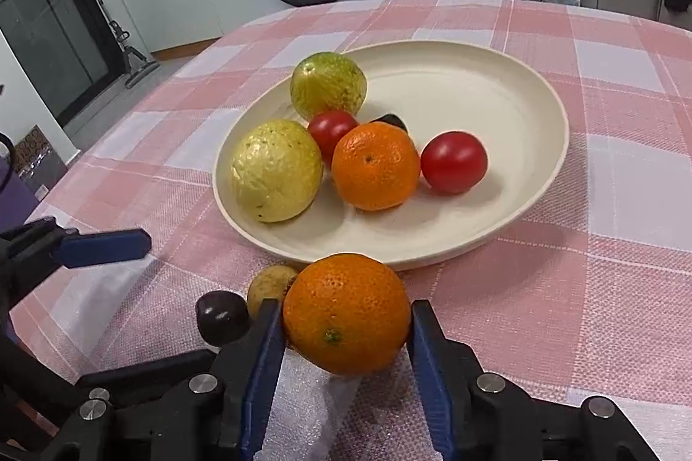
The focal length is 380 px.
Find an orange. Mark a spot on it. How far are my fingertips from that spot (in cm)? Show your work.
Where the fingertips would meet: pixel (348, 325), depth ≈ 12.9 cm
Orange: pixel (347, 321), depth ≈ 10.5 cm
Ahead = object depth - fingertip depth = 10.5 - 12.9 = -2.4 cm
Right of the fingertips ≈ -0.1 cm
Down from the fingertips ≈ -0.8 cm
Distance = sqrt(ahead^2 + right^2 + down^2) = sqrt((-2.4)^2 + (-0.1)^2 + (-0.8)^2) = 2.5 cm
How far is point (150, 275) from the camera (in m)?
0.204
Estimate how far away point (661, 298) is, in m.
0.117
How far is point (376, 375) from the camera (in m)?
0.136
